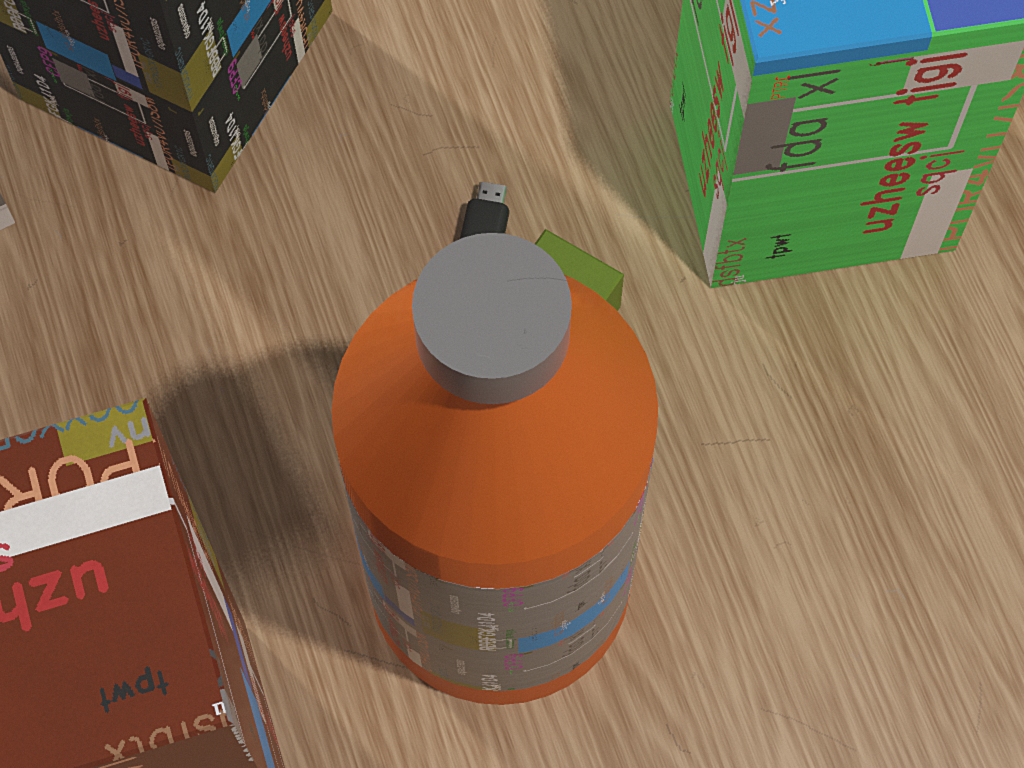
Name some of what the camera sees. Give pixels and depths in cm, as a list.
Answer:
- bottle (496,469): 42.3 cm

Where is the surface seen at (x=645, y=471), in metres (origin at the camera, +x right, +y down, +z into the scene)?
(0.028, 0.018, 0.447)

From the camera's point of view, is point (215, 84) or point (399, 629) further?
point (215, 84)

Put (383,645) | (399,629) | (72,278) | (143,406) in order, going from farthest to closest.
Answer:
(72,278) → (383,645) → (399,629) → (143,406)

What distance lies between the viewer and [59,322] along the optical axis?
1.941 feet

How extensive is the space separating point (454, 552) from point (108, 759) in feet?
0.29

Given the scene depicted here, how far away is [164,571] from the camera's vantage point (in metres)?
0.40

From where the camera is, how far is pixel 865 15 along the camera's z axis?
0.48 m

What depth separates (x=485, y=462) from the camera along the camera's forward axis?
0.42 meters

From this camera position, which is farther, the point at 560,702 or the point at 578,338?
the point at 560,702

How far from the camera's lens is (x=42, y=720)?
0.39 m

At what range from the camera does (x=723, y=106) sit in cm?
53.0

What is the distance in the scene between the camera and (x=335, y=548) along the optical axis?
56.7 centimetres

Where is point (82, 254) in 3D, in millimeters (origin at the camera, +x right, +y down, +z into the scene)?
(-121, -36, 599)

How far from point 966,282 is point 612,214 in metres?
0.10

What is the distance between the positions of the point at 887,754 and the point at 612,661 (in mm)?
74

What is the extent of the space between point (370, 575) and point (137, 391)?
0.372 feet

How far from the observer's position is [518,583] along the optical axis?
452mm
